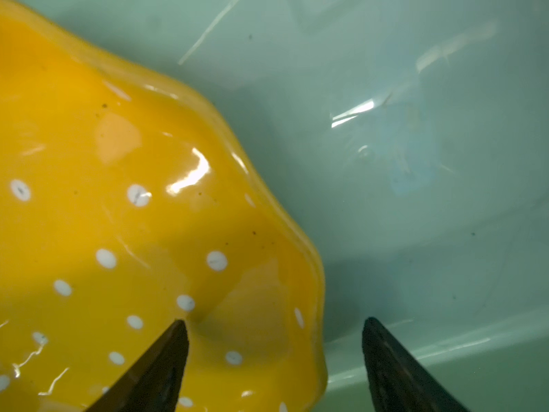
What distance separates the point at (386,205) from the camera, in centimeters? Looks like 8.6 cm.
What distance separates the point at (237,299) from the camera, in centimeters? Looks like 9.3 cm.
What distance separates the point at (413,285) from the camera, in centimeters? Looks like 9.7 cm.
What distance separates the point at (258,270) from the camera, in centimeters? Looks like 8.7 cm.
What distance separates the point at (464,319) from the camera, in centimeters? Looks like 10.1 cm.
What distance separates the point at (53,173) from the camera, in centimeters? Looks like 8.0 cm.
